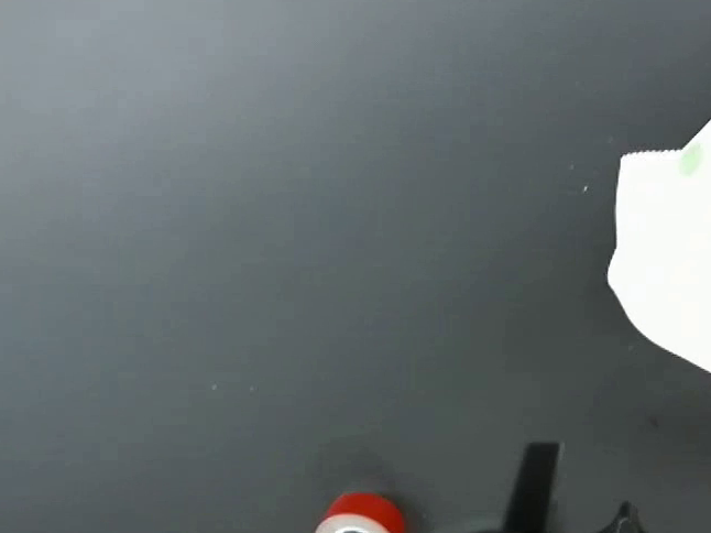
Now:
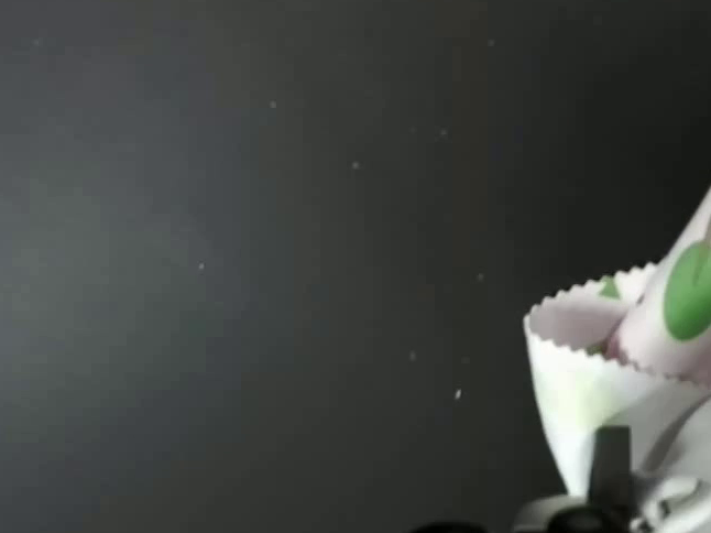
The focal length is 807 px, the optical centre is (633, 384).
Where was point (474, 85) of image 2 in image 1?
[631, 61]
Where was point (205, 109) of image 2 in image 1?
[526, 44]
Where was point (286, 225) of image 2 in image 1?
[541, 97]
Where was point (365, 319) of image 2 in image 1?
[558, 144]
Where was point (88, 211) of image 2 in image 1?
[465, 72]
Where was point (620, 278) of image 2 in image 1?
[666, 151]
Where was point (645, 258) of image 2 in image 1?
[678, 146]
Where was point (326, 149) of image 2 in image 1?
[567, 71]
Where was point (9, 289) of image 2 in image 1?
[418, 95]
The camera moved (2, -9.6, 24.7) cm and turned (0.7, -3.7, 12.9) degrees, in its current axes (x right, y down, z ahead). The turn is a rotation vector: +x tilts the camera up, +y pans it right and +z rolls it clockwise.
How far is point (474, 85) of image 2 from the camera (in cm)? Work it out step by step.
In image 1: (631, 61)
Lens distortion: small
With the camera's turn undone = (631, 61) rotated by (-0.7, 3.7, -12.9) degrees = (612, 75)
Shift in x = 612 - 474 = 138 px
Pixels from centre = 612 - 633 = -21 px
Depth = (focal length · move right - pixels from centre · move ahead) / shift = (807 · 2 - (-21) · 24.7) / 138 = (1614 - (-518.7)) / 138 = 2132.7 / 138 = 15.5 cm
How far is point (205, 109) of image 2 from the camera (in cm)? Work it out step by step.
In image 1: (526, 44)
Lens distortion: small
With the camera's turn undone = (526, 44) rotated by (-0.7, 3.7, -12.9) degrees = (508, 85)
Shift in x = 508 - 205 = 303 px
Pixels from centre = 508 - 633 = -125 px
Depth = (focal length · move right - pixels from centre · move ahead) / shift = (807 · 2 - (-125) · 24.7) / 303 = (1614 - (-3087.5)) / 303 = 4701.5 / 303 = 15.5 cm
